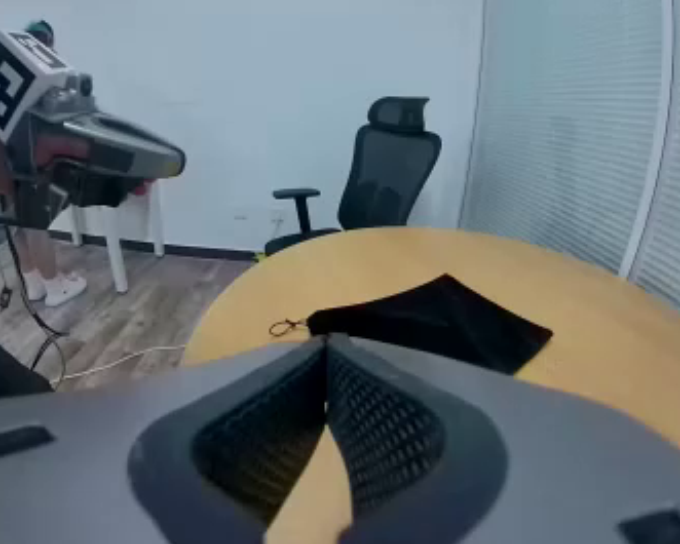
Locate the bag with one point. (Use 'N/A' if it's out of view.)
[434, 321]
